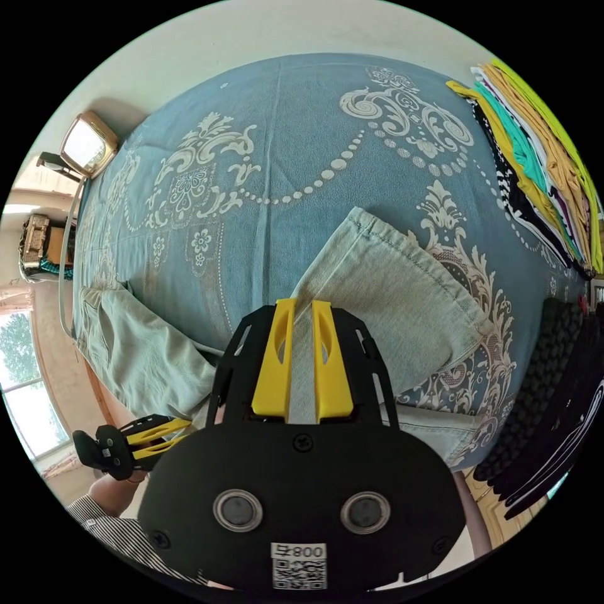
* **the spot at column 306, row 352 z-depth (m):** 0.208
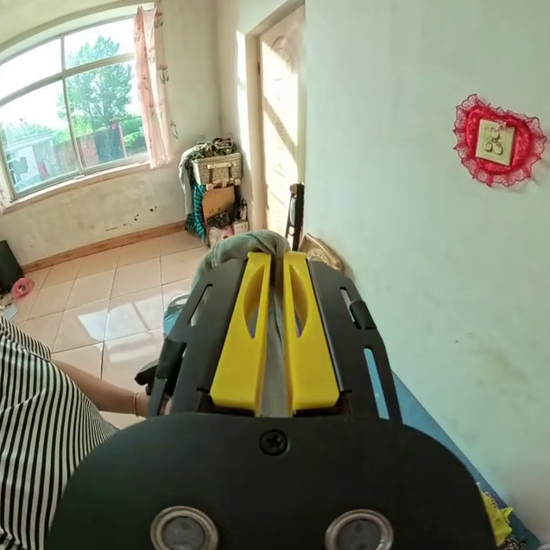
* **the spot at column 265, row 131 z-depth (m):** 2.160
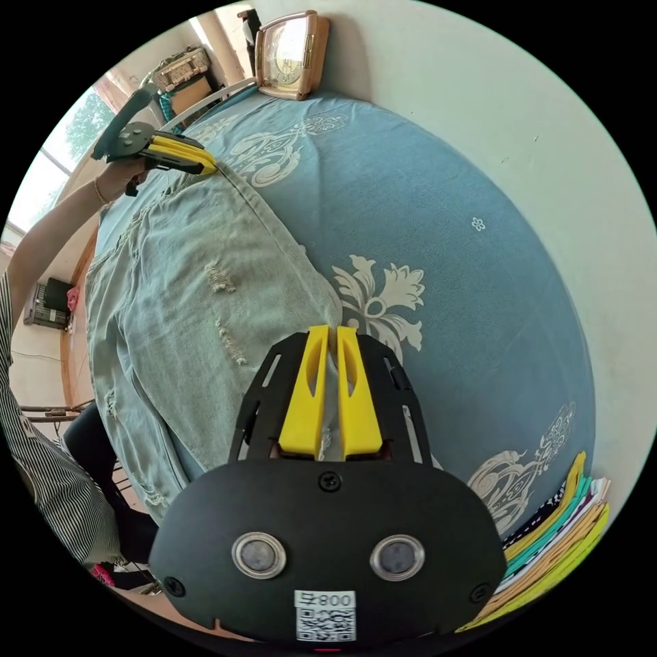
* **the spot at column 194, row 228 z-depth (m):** 0.242
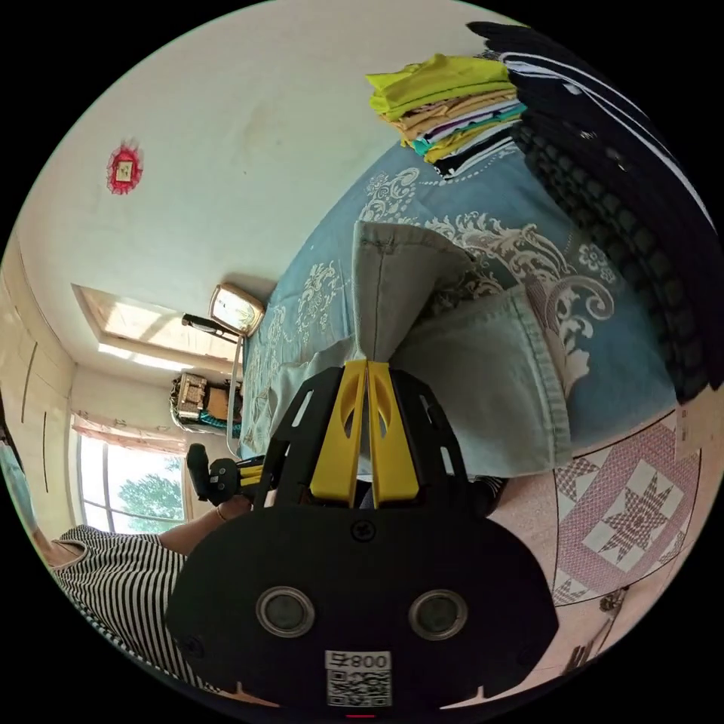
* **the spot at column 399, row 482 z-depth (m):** 0.063
